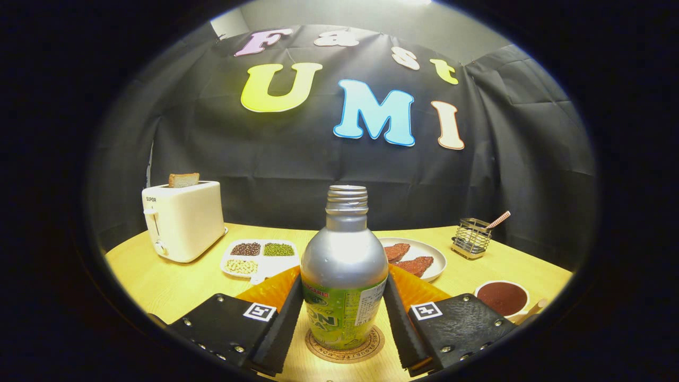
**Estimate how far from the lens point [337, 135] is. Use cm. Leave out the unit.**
53.3

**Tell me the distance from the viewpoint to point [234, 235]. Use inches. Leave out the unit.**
15.0

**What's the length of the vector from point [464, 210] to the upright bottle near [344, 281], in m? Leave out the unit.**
0.835

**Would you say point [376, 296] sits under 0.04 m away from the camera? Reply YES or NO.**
NO.

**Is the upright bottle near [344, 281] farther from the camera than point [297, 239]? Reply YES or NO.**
NO.

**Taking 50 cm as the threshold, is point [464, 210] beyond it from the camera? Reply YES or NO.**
YES.

